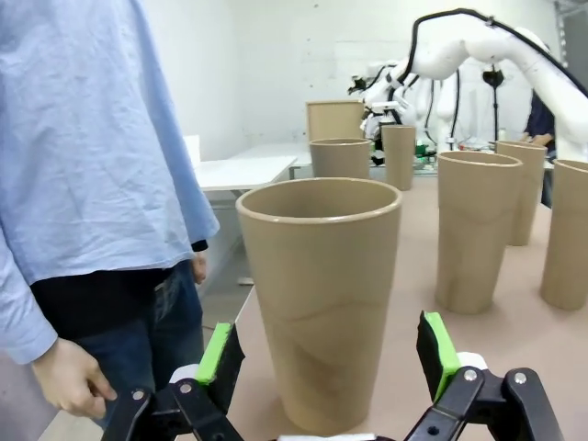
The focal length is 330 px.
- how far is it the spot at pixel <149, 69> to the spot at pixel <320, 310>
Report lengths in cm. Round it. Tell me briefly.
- Looks like 45 cm.
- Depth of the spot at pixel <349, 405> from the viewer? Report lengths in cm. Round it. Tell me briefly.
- The spot at pixel <349, 405> sits about 19 cm away.
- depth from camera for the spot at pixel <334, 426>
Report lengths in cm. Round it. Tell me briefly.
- Roughly 19 cm from the viewpoint.
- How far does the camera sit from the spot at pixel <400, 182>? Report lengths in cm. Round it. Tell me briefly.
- 80 cm or so.
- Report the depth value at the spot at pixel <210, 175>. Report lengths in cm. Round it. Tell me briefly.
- Depth: 125 cm.
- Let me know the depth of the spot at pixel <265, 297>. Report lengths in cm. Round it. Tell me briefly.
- The camera is 17 cm from the spot at pixel <265, 297>.
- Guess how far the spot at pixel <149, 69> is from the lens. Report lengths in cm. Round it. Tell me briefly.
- Approximately 42 cm.
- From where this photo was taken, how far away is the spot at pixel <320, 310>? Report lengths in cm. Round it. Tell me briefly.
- 15 cm, roughly.
